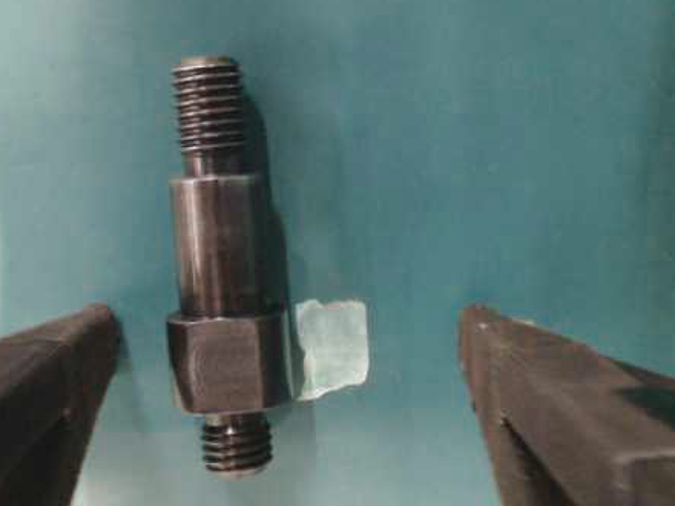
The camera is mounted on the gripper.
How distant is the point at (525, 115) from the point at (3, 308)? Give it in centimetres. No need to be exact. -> 9 centimetres.
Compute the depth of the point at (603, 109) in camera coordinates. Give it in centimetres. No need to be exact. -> 17 centimetres.
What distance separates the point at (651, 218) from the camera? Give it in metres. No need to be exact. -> 0.17 metres.
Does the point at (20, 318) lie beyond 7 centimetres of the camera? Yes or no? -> Yes.
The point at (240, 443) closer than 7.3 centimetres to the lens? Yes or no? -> No.
